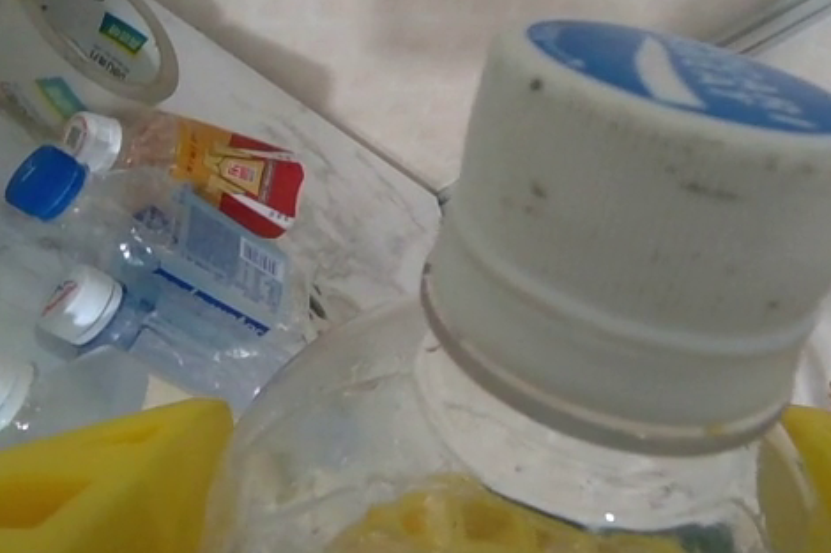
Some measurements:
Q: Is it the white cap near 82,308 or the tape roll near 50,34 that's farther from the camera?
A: tape roll
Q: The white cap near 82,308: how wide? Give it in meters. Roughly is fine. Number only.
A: 0.03
